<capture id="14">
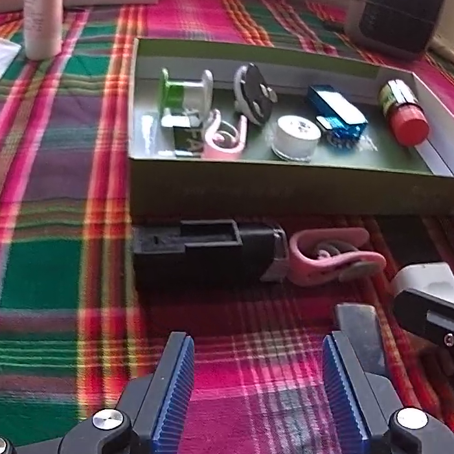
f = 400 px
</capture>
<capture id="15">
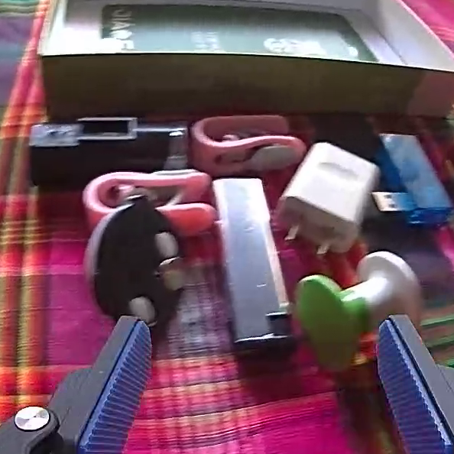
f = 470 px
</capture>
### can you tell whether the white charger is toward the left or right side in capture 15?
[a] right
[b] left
a

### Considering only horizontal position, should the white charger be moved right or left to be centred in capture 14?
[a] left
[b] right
a

